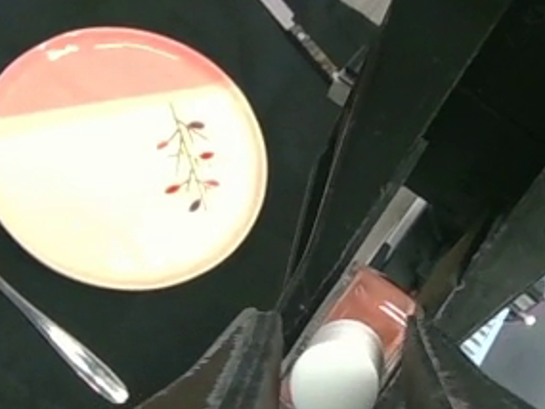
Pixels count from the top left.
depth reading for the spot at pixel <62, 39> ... 23.3 inches
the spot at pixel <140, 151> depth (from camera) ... 22.9 inches
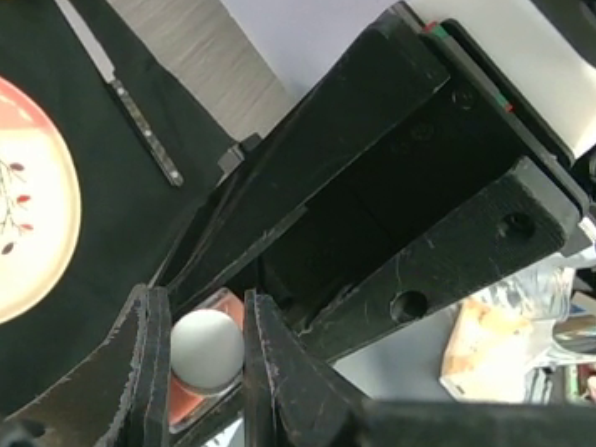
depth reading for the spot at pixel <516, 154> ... 6.6 inches
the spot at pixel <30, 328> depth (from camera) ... 18.9 inches
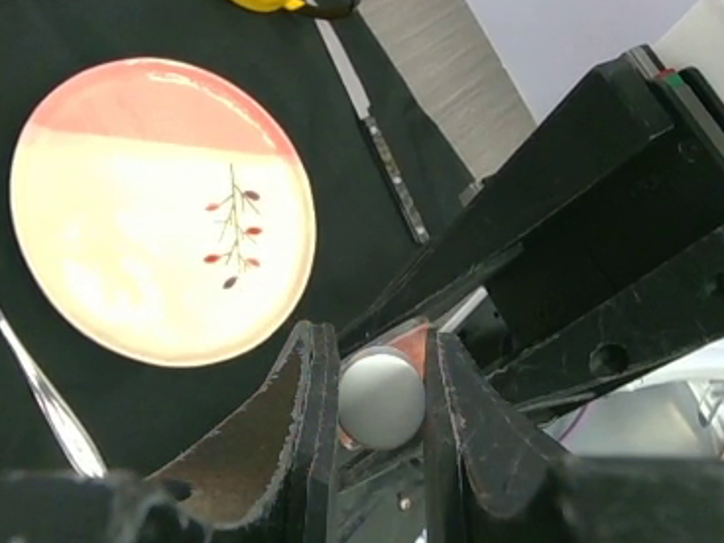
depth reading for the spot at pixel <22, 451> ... 17.4 inches
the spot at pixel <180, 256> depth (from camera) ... 20.2 inches
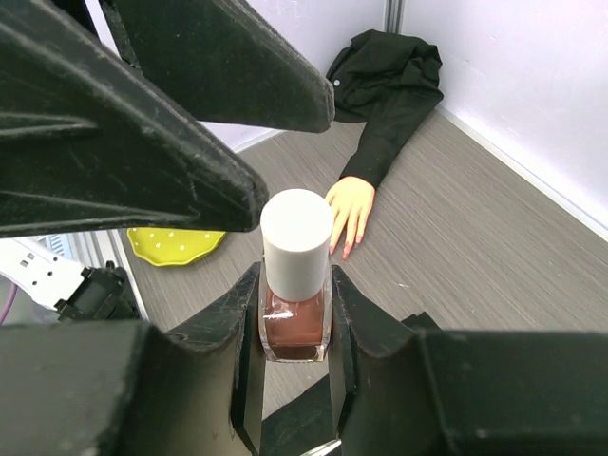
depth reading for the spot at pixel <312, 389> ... 20.3 inches
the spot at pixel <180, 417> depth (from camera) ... 1.9 inches
